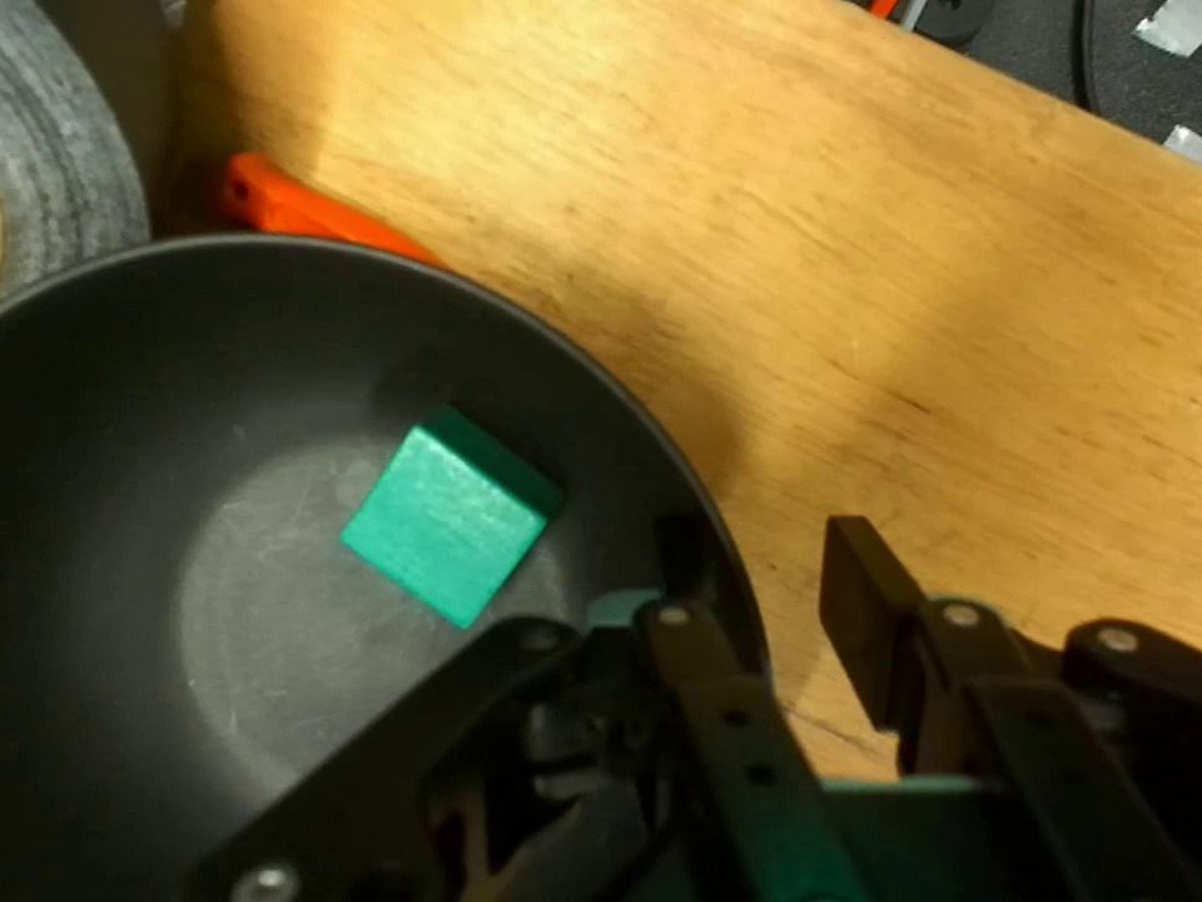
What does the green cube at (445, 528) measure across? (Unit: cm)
3.4
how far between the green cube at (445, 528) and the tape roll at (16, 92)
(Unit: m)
0.107
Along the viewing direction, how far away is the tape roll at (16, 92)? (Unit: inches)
5.8
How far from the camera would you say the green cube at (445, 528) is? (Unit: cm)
19.7
